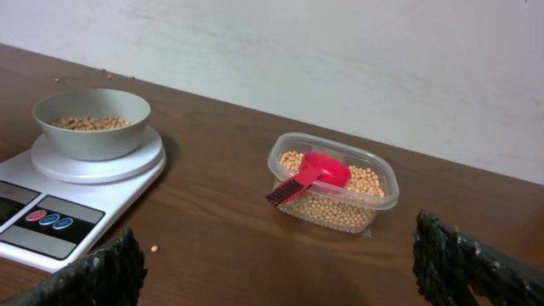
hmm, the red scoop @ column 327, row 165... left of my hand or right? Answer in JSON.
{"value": "right"}

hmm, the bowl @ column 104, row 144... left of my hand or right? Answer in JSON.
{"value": "left"}

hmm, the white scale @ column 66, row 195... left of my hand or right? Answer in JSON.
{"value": "left"}

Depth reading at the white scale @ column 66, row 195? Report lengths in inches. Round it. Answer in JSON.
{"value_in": 11}

